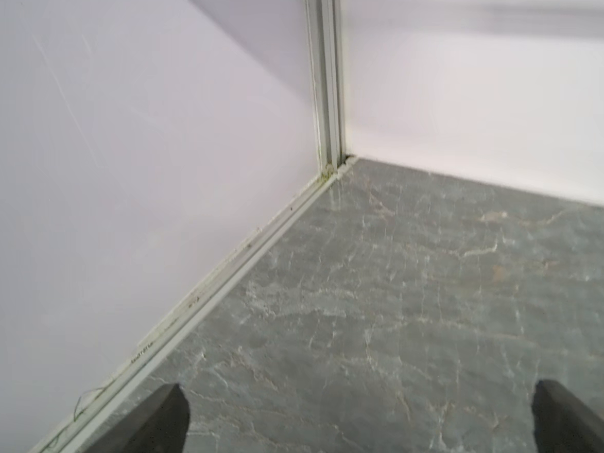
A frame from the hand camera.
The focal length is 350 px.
1. If you measured from the camera, would point 501,270 or point 14,61 be closer?
point 14,61
2. Find the distance between point 517,110 and the camera. Roughly is fine.
about 15 in
3. For point 397,77 and point 542,238, how much farther from the camera is the first? Roughly is fine.
about 5 in
